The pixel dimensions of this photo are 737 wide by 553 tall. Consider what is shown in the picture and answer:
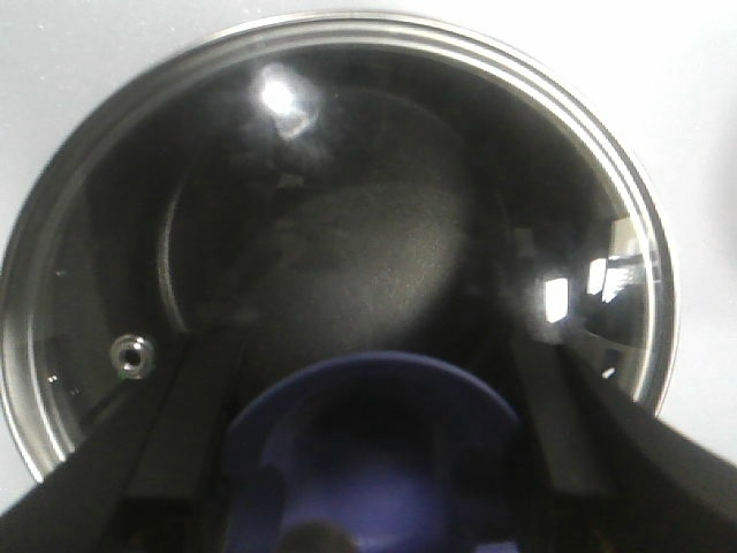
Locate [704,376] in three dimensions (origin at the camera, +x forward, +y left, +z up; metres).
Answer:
(0.269, -0.158, -0.059)

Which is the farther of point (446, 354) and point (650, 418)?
point (446, 354)

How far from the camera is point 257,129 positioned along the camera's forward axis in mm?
213

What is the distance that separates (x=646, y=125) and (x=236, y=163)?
0.557ft

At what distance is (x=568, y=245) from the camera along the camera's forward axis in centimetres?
19.6

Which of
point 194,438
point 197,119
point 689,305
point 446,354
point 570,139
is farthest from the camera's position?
point 689,305

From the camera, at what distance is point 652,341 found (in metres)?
0.163

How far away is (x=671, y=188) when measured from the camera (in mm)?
247

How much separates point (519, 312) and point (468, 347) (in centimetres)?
2.6

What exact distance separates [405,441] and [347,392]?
0.049 ft

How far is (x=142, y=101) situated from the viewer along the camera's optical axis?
0.141 meters

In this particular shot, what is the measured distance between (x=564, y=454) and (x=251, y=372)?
175 mm

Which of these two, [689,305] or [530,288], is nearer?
[530,288]

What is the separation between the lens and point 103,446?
7.6cm

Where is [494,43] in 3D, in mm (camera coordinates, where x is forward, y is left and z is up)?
(148, -33, 54)

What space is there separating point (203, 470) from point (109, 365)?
0.387 ft

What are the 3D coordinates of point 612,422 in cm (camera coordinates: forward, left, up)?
(8.3, -3.6, -2.5)

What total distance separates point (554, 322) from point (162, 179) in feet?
0.494

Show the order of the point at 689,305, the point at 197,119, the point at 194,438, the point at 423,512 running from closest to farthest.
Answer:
the point at 194,438 → the point at 423,512 → the point at 197,119 → the point at 689,305

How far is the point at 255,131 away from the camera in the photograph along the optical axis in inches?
8.41

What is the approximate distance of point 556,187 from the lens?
0.190 m

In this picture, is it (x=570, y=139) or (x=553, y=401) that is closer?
(x=553, y=401)

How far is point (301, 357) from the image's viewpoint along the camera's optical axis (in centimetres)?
23.9
